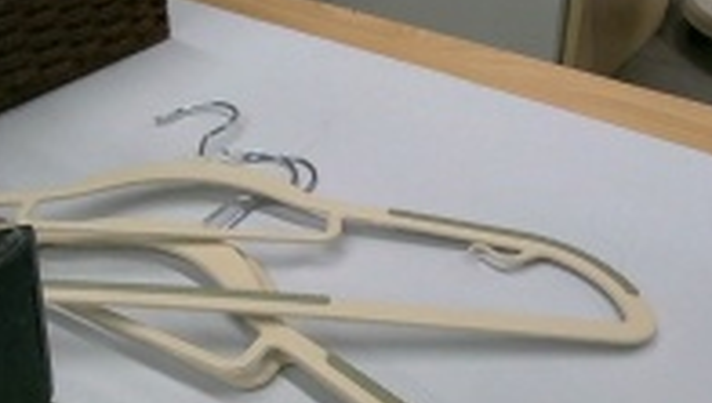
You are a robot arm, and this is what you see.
Tell me the distance between pixel 383,110 and pixel 532,96.
1: 25 cm
2: 12 cm

2

How do pixel 383,110 and pixel 136,324 compare, which is closer to the camera?
1: pixel 136,324
2: pixel 383,110

1

Pixel 579,230 or pixel 303,59: which one is nearer the camera?
1: pixel 303,59
2: pixel 579,230

2

